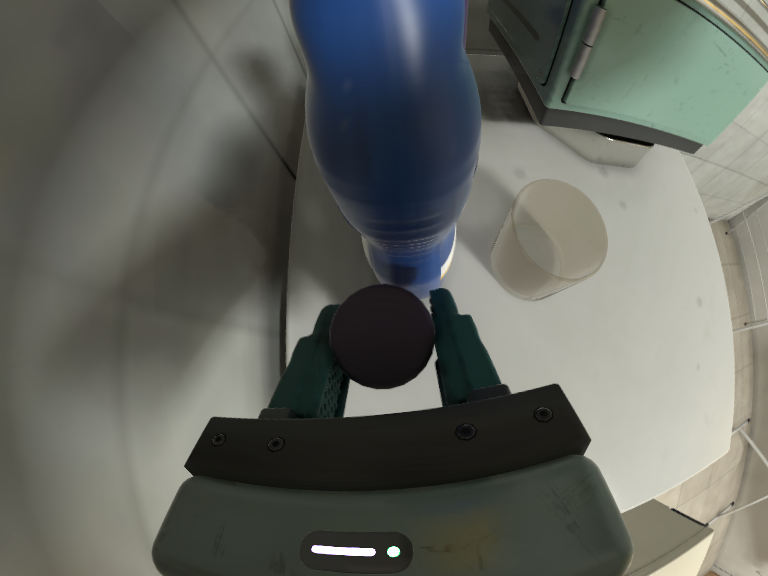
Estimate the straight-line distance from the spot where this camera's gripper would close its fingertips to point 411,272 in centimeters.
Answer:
3.5

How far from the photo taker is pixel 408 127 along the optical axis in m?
0.067

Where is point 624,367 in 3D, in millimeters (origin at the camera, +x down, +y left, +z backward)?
(75, -226, -203)

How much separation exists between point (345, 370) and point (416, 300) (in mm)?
39

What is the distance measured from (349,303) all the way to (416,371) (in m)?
0.037

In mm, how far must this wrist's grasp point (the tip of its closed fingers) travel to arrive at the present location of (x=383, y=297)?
41

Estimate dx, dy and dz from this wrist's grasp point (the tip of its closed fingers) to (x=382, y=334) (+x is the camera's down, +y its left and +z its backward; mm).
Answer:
(1, 3, 42)

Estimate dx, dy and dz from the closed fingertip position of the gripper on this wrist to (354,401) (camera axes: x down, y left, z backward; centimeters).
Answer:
(7.8, 2.7, -7.8)

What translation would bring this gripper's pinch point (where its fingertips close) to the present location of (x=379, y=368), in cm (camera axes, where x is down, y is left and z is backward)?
(1.3, 0.4, 4.5)

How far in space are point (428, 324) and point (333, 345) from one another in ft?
0.124

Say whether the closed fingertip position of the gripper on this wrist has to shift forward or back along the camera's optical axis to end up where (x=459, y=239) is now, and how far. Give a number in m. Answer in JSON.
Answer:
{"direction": "forward", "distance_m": 0.099}

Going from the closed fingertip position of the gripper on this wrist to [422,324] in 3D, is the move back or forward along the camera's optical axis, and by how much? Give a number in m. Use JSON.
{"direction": "back", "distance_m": 0.043}

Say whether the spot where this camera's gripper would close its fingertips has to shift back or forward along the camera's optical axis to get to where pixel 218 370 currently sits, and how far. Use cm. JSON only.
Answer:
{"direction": "forward", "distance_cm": 3.0}

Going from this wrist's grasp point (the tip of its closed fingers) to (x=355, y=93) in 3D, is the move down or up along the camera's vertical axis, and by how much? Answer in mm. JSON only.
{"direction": "up", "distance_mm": 65}

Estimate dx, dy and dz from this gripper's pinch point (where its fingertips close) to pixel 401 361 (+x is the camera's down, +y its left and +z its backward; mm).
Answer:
(11, -4, 46)

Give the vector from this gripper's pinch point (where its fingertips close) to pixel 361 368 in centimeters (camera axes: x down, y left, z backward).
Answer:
(1.4, 1.1, 4.4)

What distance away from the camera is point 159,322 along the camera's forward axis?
0.132m

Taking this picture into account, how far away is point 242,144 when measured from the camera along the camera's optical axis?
0.221 m

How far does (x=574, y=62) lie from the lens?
133 millimetres

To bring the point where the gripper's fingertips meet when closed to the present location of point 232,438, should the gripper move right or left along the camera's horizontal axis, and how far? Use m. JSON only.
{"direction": "left", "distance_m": 0.041}
